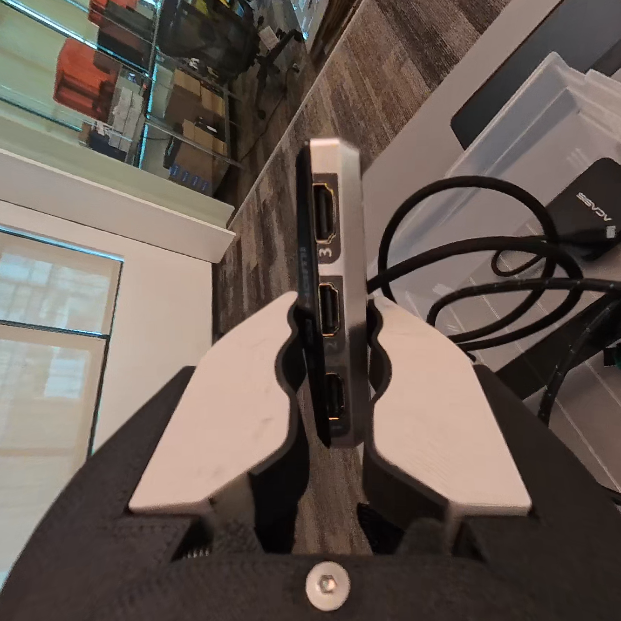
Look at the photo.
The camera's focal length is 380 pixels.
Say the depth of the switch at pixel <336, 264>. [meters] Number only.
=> 0.109
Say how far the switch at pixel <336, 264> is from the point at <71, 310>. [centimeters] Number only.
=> 308.5
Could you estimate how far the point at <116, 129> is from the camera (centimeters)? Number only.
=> 305.5
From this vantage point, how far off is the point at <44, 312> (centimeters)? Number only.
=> 263.5
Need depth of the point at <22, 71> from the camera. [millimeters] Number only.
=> 3721
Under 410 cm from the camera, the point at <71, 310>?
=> Yes.
